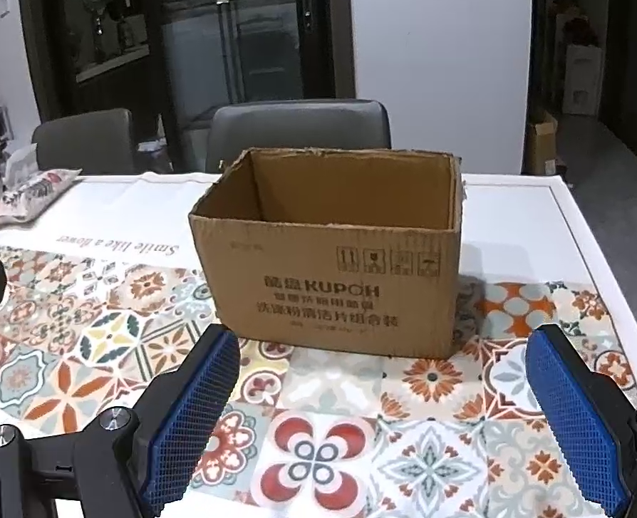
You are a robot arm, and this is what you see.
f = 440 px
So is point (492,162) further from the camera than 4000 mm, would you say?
No.
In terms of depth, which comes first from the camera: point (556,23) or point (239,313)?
point (239,313)
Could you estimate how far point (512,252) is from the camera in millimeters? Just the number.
521
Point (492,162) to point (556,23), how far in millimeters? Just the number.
2473
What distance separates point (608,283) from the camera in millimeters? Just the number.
436
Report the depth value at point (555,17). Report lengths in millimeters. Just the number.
2859
